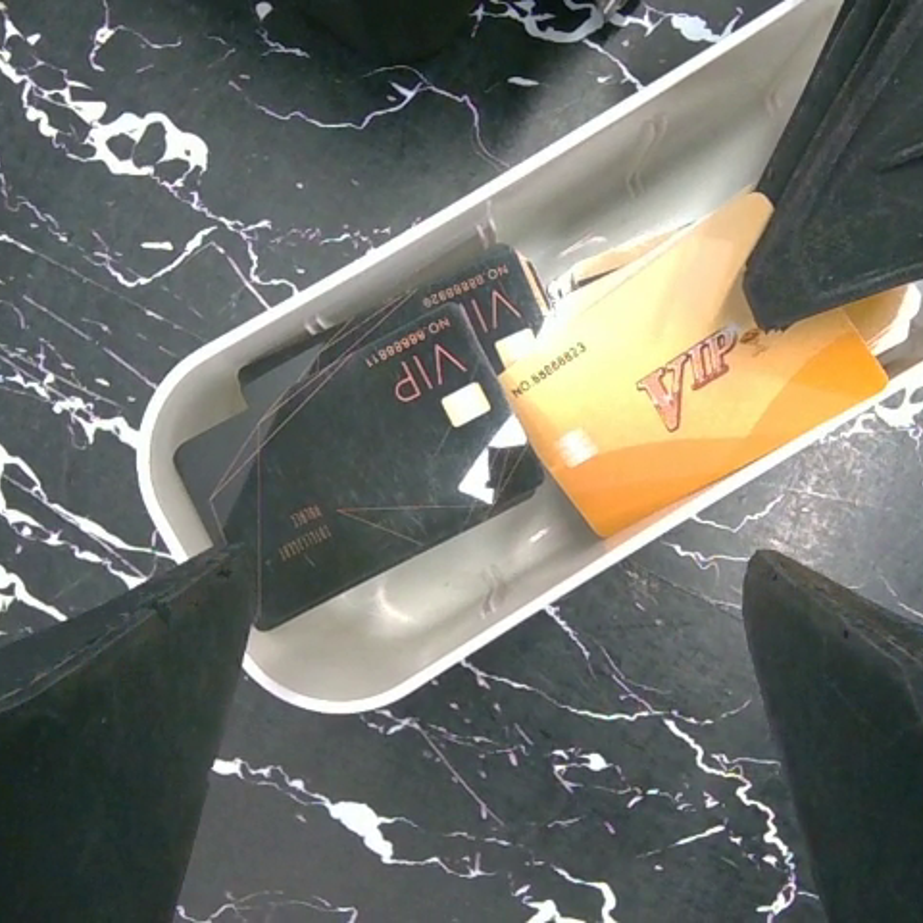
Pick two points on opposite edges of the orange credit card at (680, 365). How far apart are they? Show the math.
Physical size ≈ 5.9 cm
Edges: (625, 276), (744, 467)
Size in pixels = sqrt((744 - 625)^2 + (467 - 276)^2) = 225 px
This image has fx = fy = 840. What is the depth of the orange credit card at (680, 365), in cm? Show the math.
Distance from the camera = focal length * physical size / size in pixels = 840 * 5.9 / 225 = 22.0 cm
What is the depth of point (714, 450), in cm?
21.6
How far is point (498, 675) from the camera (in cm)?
29.0
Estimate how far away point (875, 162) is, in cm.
14.9
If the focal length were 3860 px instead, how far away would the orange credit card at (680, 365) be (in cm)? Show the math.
Distance from the camera = focal length * physical size / size in pixels = 3860 * 5.9 / 225 = 101.2 cm
